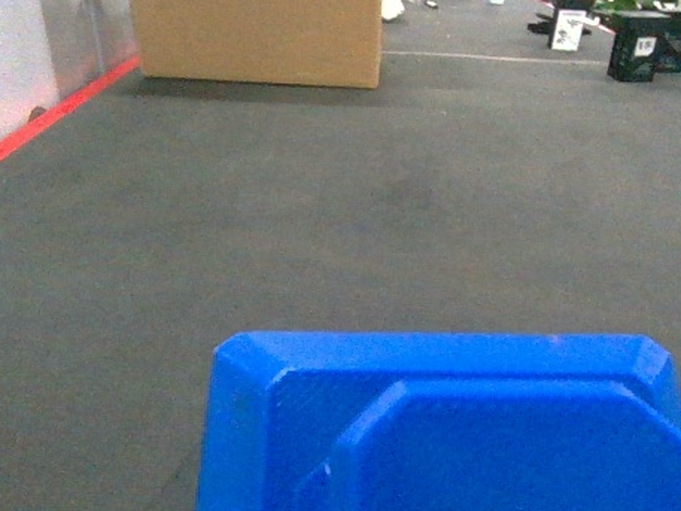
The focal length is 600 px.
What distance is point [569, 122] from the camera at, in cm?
101.6 cm.
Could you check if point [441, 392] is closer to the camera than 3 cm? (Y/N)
N
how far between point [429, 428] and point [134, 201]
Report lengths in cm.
Somewhere around 68.8 cm.
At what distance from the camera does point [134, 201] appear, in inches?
27.6 in.
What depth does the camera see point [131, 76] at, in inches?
That's 47.3 in.
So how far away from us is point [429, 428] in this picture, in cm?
Looks like 6.3 cm.
